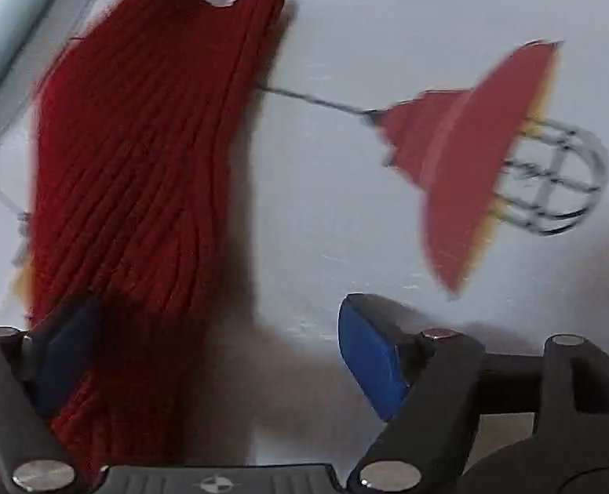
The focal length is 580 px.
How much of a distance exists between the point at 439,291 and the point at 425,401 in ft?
0.323

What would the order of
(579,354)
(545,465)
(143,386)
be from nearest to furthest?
(545,465) → (579,354) → (143,386)

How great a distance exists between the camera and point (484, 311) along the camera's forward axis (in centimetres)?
16.6

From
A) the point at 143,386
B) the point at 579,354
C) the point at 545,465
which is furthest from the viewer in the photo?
the point at 143,386

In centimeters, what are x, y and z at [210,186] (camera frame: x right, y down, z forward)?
(-3.0, -1.9, 18.6)

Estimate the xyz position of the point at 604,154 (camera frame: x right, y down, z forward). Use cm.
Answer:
(9.3, -2.5, 16.2)

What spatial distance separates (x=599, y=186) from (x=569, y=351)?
3.51 inches

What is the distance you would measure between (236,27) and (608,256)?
15.6 cm

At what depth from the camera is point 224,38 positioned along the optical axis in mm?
210

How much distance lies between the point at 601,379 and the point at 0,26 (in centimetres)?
42.3

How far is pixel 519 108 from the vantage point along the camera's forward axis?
181 mm

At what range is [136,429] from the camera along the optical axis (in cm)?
15.5

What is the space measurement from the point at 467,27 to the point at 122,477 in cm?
19.5

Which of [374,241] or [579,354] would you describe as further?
[374,241]

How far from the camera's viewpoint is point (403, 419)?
76 mm

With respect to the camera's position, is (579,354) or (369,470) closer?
(369,470)

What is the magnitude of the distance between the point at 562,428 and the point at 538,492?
1.4 cm

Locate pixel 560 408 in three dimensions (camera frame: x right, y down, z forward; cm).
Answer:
(3.6, 2.3, 7.5)

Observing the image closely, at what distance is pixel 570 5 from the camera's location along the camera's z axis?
0.600 ft

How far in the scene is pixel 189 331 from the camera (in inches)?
6.58

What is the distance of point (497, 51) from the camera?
0.631 ft

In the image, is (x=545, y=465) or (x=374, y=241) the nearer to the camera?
(x=545, y=465)

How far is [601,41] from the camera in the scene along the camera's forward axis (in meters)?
0.173
